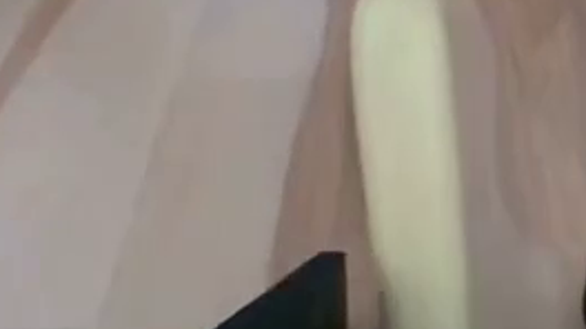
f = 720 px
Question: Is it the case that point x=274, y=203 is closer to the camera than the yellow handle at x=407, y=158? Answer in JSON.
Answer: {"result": false}

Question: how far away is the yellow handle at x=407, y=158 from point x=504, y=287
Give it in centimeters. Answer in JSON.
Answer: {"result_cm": 2.6}

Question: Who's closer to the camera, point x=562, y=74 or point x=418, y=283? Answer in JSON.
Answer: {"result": "point x=418, y=283"}

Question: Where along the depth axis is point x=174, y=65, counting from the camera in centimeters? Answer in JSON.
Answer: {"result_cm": 16.7}

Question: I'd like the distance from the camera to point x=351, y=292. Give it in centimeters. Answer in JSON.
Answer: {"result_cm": 11.4}

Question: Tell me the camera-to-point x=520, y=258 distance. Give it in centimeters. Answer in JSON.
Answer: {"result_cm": 11.3}

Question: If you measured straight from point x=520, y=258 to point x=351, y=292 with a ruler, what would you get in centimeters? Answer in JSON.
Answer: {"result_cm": 2.8}

